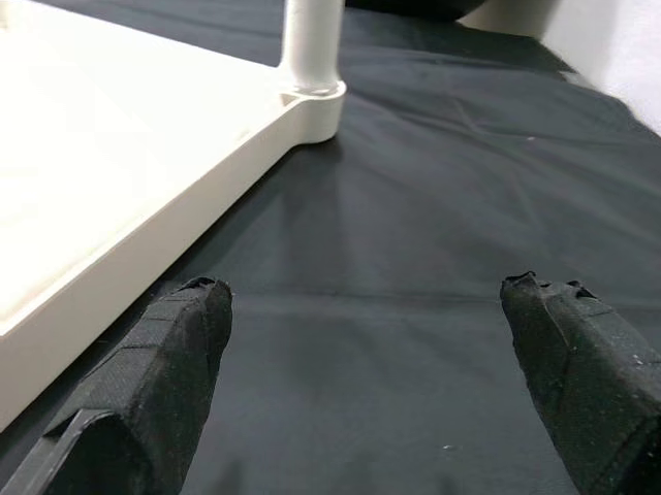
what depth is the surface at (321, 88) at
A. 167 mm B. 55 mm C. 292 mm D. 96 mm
C
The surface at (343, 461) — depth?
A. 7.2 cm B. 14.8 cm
B
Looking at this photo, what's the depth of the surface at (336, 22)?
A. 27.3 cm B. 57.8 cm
A
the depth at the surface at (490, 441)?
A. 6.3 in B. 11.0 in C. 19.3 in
A
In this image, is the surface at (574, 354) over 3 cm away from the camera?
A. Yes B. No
A
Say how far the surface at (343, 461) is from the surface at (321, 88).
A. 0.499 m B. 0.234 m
B
